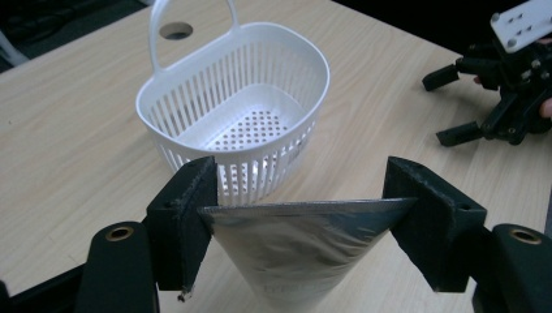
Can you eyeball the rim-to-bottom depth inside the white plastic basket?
10 cm.
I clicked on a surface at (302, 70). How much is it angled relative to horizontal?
85°.
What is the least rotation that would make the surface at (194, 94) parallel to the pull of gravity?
1°.
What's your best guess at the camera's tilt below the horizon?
55°.
